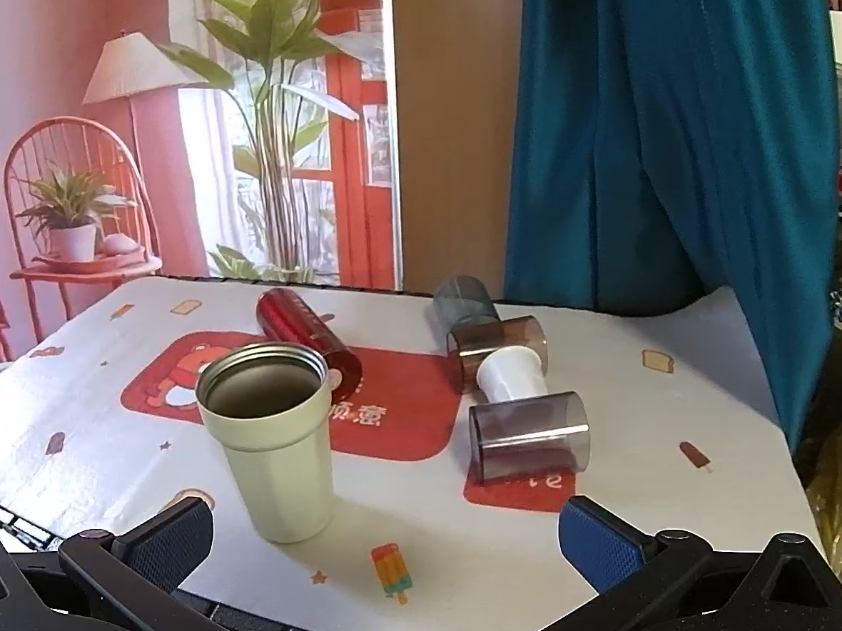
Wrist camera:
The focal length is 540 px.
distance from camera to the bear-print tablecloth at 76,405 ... 53.7cm
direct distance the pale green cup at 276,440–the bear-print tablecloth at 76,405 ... 36.7cm
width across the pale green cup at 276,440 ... 7.5cm
